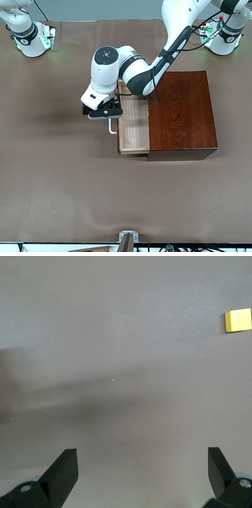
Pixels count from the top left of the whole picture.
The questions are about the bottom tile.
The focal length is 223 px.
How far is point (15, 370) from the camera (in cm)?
60.8
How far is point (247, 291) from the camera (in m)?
0.563
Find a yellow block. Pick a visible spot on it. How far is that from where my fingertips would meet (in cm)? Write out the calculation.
Where the fingertips would meet: at (143, 452), depth ≈ 16.4 cm
Yellow block: at (238, 320), depth ≈ 52.8 cm
Forward = object depth - fingertip depth = 52.8 - 16.4 = 36.4 cm
Right of the fingertips ≈ 20.4 cm
Down from the fingertips ≈ -18.0 cm
Total distance = sqrt(forward^2 + right^2 + down^2) = sqrt(36.4^2 + 20.4^2 + (-18.0)^2) = 45.4 cm
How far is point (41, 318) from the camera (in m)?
0.584
